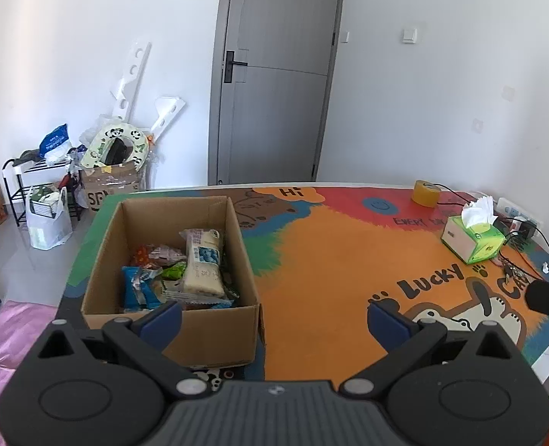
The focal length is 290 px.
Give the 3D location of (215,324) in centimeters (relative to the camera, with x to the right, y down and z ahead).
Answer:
(-4.9, 8.3, 22.1)

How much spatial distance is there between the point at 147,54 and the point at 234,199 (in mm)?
1573

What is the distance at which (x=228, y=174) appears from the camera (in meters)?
2.141

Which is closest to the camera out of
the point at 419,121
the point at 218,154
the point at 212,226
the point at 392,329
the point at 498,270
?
the point at 392,329

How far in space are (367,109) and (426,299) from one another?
1465 mm

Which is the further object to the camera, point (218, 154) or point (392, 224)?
point (218, 154)

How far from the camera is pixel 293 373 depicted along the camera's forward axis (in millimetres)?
276

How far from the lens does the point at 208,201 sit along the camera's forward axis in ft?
1.247

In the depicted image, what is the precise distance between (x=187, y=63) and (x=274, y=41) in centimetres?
61.4

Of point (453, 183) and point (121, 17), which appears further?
point (121, 17)

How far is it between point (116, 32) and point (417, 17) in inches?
70.18

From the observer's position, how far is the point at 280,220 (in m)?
0.554

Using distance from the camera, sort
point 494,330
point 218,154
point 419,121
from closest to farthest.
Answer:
point 494,330 < point 419,121 < point 218,154

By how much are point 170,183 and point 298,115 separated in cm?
108.6

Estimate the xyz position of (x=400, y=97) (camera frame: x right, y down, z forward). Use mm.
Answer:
(648, -657, 1272)

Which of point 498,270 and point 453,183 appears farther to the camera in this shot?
point 453,183

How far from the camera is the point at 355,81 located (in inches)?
64.93

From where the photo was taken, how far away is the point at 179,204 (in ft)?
1.216

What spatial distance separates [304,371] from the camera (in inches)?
10.94

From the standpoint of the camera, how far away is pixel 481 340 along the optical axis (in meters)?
0.069

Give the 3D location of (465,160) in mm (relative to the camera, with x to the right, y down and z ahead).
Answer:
(769, -260, 945)

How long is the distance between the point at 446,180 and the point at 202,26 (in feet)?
5.599

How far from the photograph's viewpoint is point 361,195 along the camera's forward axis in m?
0.709
